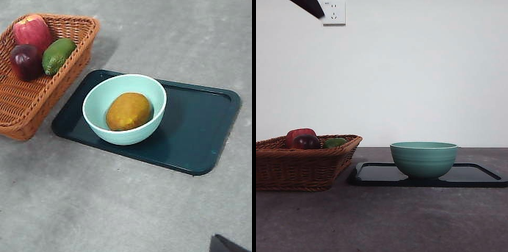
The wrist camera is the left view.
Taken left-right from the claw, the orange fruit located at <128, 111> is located 58mm to the right.
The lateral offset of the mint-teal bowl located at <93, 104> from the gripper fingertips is 8mm to the right.
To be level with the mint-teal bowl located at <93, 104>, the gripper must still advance 402mm.
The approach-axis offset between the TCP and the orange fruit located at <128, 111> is 370mm.
